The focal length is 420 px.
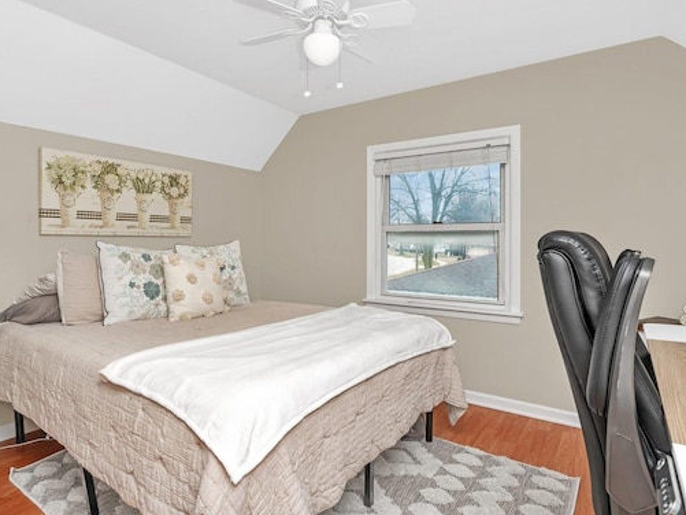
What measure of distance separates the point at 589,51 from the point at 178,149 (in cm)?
307

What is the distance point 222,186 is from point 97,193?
1.14 m

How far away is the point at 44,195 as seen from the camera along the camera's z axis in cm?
270

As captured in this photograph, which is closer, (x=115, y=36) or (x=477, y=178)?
(x=115, y=36)

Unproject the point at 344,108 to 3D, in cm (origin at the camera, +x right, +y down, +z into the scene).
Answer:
(1, -133, 373)

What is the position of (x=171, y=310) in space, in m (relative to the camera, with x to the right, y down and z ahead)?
(-1.05, 0.32, 2.59)

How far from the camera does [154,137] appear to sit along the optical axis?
3.24 metres

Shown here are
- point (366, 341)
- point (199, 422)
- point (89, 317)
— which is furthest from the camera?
point (89, 317)

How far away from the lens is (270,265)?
4.26 meters

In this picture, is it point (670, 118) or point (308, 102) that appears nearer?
point (670, 118)

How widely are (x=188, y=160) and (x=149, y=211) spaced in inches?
22.7

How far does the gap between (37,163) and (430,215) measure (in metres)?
2.79

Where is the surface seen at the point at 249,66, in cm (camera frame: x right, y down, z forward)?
(-65, -134, 292)

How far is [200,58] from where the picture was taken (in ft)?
9.15

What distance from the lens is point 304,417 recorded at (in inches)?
57.2

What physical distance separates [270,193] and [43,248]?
79.7 inches

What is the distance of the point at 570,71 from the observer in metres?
2.76

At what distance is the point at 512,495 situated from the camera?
2036mm

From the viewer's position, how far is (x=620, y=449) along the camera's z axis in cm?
77

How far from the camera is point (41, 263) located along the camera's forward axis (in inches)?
108

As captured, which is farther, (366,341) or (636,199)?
(636,199)

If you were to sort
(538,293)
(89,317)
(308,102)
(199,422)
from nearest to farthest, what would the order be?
(199,422) → (89,317) → (538,293) → (308,102)

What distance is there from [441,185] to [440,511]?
7.54 feet
